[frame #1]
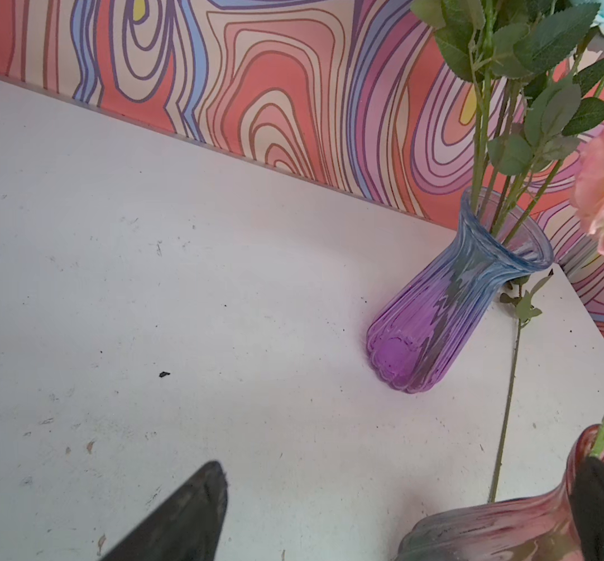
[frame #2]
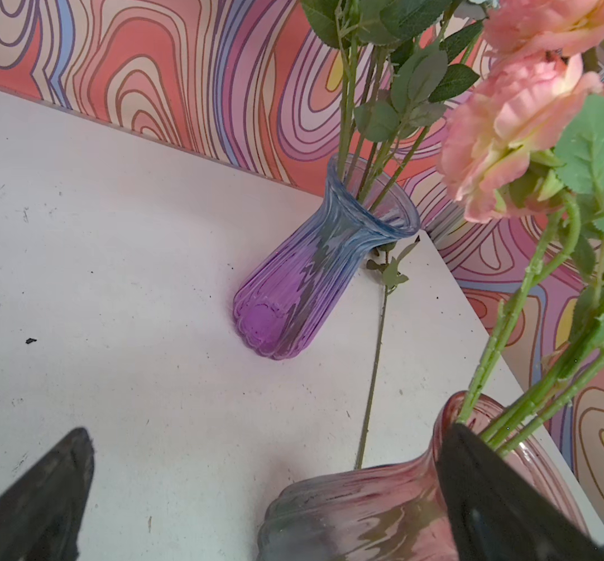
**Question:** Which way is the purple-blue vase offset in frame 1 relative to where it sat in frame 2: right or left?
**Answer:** right

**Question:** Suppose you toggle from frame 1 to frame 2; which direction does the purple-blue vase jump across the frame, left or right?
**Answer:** left

